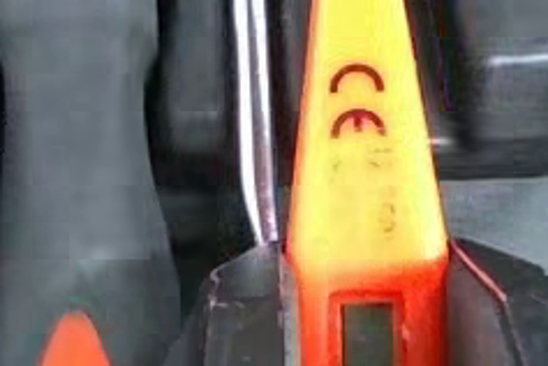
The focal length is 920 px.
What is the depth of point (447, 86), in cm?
11.9
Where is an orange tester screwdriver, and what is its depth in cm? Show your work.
Pixel: (364, 249)
Edge pixels: (287, 232), (444, 226)
Apparent size = √((444 − 287)² + (232 − 226)²) = 157 px
Physical size ≈ 1.6 cm
Depth = focal length × physical size ÷ apparent size = 920 × 1.6 ÷ 157 = 9.4 cm
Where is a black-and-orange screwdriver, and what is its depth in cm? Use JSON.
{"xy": [70, 364], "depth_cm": 9.5}
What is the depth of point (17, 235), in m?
0.102
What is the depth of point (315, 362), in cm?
8.9
